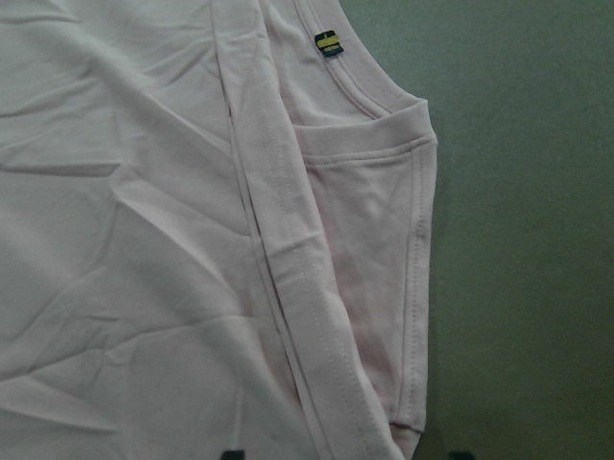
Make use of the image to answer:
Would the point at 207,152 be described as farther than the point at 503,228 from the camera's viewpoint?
Yes

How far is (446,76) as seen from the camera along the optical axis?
0.233 meters

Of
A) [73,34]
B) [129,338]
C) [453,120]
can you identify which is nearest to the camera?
[129,338]

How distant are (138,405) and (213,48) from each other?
0.190 meters

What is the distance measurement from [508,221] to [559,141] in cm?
5.0

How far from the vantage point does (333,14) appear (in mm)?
254

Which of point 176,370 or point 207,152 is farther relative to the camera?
point 207,152

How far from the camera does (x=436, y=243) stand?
203 millimetres

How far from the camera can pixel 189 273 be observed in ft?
0.686

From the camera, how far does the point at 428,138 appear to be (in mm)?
219

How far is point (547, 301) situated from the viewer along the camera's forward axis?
19.0cm

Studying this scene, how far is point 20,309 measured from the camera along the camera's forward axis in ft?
0.695

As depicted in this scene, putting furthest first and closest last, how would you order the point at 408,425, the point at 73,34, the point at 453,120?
1. the point at 73,34
2. the point at 453,120
3. the point at 408,425

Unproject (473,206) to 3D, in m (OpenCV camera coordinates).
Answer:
(0.077, -0.010, 0.208)

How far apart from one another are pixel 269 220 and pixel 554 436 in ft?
0.487

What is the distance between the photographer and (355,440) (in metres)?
0.178

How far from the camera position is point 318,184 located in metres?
0.220

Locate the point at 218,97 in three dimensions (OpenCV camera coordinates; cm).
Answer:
(-4.9, -7.1, 24.1)

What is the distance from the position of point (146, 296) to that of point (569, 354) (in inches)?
7.31

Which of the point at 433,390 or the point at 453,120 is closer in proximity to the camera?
the point at 433,390

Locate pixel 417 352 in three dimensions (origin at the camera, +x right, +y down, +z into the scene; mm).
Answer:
(46, 52, 188)

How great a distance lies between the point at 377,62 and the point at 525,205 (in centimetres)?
10.7

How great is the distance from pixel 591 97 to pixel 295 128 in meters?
0.149
